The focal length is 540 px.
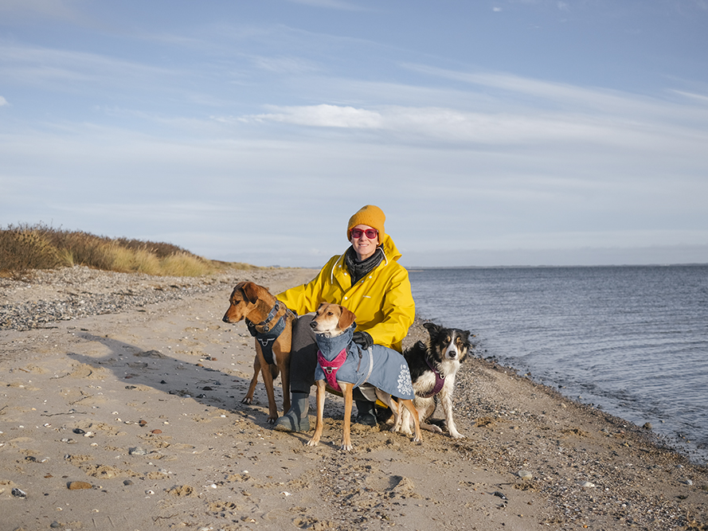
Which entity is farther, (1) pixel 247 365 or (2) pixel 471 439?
(1) pixel 247 365

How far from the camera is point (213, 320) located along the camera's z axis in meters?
11.1

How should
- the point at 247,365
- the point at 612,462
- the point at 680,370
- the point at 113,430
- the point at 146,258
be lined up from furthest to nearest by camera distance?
the point at 146,258, the point at 680,370, the point at 247,365, the point at 612,462, the point at 113,430

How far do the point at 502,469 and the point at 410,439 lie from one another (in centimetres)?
92

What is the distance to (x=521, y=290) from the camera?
42935mm

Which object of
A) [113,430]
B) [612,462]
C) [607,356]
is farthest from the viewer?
[607,356]

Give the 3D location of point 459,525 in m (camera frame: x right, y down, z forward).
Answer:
(0.68, 1.66, 3.44)

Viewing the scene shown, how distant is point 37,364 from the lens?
19.3 ft

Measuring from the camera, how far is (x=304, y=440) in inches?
186

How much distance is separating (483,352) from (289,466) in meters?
9.59

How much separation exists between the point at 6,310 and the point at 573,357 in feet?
37.5

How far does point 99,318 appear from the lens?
945 centimetres

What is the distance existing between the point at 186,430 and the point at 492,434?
3.12 meters

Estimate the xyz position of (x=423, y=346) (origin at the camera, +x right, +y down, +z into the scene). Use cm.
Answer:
(70, 82, 544)

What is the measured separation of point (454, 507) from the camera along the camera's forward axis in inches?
145

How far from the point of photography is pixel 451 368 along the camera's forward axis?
5346mm

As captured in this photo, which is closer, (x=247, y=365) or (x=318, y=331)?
(x=318, y=331)

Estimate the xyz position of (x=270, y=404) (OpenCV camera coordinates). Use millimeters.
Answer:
(-778, 1301, 5066)

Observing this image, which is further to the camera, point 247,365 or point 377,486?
point 247,365

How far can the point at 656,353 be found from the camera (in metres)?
11.8

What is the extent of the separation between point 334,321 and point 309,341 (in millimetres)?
456

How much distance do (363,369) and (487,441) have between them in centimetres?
182

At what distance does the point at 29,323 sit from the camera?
886 centimetres
